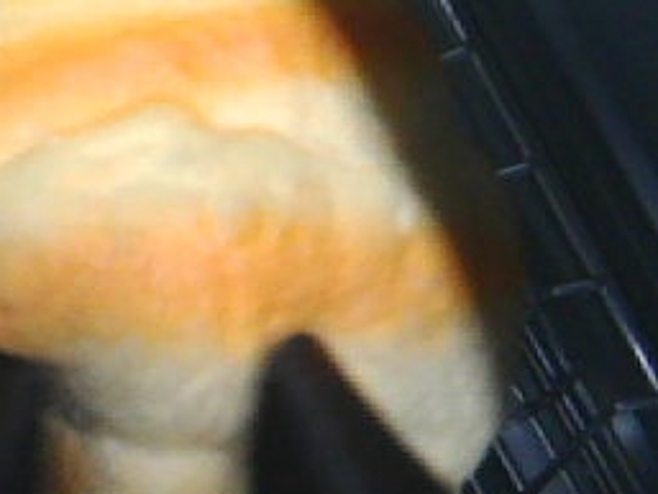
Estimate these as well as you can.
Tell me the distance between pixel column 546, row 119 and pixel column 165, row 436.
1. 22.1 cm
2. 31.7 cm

1.

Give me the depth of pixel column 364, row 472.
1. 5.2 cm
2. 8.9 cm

2.

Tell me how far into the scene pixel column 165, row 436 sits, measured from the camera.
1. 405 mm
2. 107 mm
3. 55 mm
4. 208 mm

2.

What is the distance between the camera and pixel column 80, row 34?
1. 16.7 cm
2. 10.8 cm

2.

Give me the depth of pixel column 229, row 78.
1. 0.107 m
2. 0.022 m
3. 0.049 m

1.

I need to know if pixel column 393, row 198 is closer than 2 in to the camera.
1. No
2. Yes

1.

